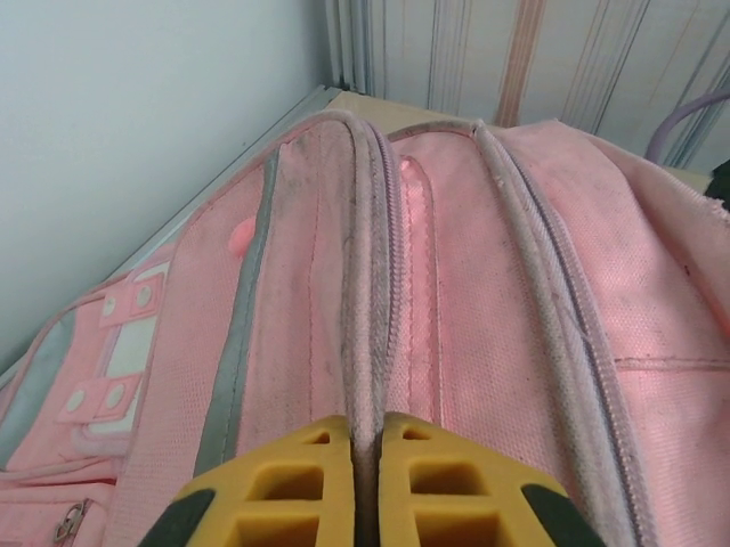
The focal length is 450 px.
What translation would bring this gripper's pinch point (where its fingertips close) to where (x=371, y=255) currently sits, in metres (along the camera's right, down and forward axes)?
(0.001, -0.039, 0.017)

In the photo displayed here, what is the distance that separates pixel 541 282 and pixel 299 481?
0.263 ft

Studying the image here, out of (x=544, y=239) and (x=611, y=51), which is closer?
(x=544, y=239)

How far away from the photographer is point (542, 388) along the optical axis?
10.6 cm

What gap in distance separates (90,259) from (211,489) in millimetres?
475

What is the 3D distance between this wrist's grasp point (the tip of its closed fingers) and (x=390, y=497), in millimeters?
32

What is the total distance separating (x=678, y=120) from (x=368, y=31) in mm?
423

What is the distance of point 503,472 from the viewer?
0.066m

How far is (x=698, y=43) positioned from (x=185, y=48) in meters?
0.556

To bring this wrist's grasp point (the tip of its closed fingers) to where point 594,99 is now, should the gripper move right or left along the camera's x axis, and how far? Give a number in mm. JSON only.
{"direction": "right", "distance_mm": 298}

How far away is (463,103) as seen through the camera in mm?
657

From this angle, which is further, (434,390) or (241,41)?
(241,41)

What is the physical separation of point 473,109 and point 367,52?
7.16 inches

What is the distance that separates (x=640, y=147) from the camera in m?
0.585

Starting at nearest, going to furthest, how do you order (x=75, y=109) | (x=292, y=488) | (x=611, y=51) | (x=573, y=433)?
(x=292, y=488) < (x=573, y=433) < (x=75, y=109) < (x=611, y=51)

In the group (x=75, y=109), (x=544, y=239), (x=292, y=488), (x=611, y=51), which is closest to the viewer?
(x=292, y=488)

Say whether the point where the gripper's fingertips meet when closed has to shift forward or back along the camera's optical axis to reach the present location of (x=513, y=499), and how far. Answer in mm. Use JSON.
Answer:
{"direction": "back", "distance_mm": 33}

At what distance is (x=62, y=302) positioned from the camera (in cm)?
44.5

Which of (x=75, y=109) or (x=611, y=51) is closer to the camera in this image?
(x=75, y=109)

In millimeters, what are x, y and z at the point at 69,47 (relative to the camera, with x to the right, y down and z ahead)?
(-246, -190, 372)

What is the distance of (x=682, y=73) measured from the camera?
50.6 cm

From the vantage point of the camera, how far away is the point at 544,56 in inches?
22.08

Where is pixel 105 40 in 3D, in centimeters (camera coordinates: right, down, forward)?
(-23.0, -21.0, 39.8)

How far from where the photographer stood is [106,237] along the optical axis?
47.0cm

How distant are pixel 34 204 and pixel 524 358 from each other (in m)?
0.439

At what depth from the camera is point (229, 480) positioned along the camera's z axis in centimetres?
6.6

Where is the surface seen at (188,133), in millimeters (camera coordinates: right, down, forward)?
(-204, -165, 526)
